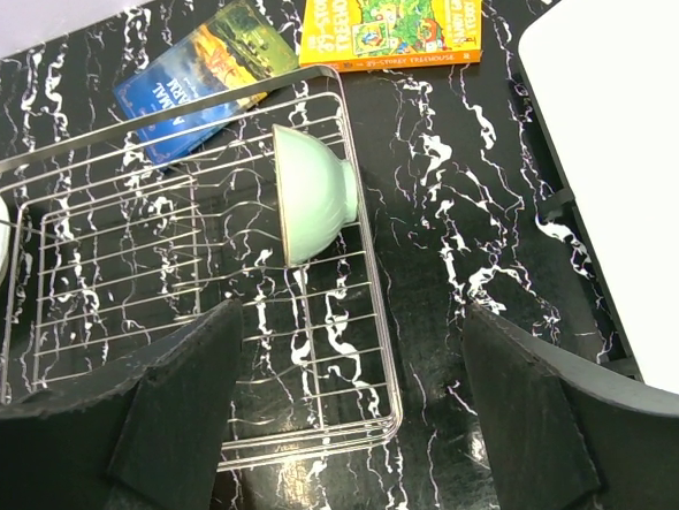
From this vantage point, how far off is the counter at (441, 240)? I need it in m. 0.429 meters
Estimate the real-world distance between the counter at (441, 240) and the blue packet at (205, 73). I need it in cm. 35.4 centimeters
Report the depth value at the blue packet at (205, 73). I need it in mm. 550 millimeters
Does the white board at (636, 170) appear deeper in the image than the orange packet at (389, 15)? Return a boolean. false
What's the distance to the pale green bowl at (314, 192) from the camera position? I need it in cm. 34.4 centimeters
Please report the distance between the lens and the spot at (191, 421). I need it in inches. 4.2 inches
